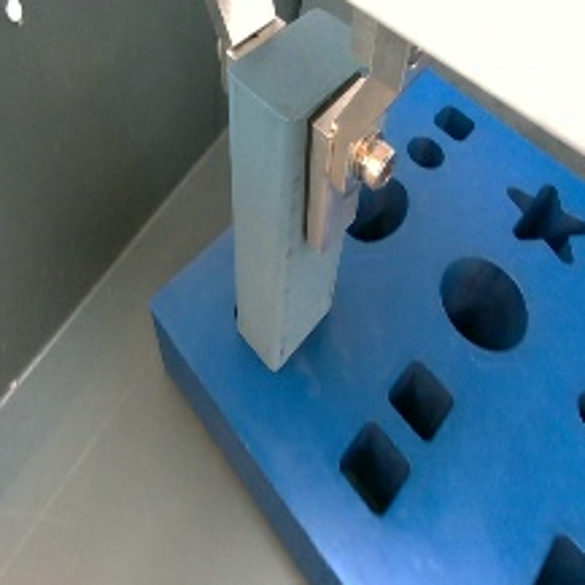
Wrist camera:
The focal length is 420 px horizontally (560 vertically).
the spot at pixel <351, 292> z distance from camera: 20.8cm
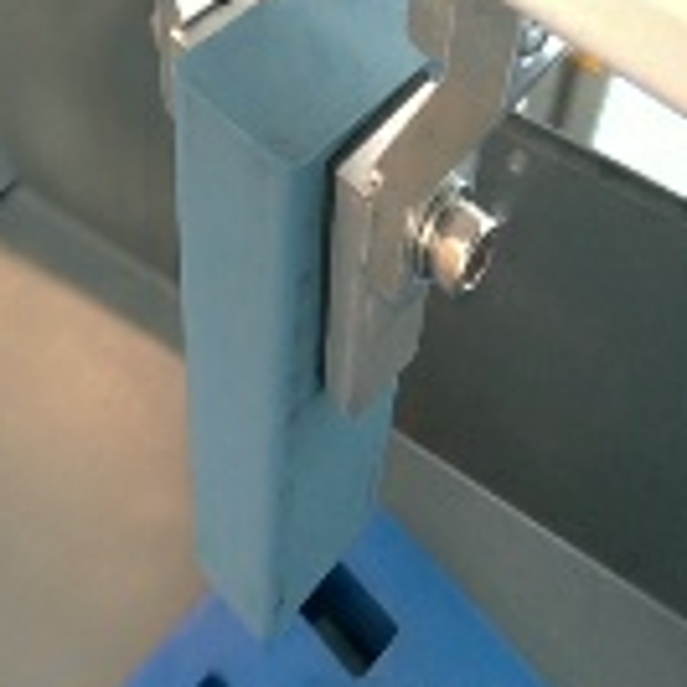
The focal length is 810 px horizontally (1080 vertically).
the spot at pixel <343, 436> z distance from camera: 16.2cm
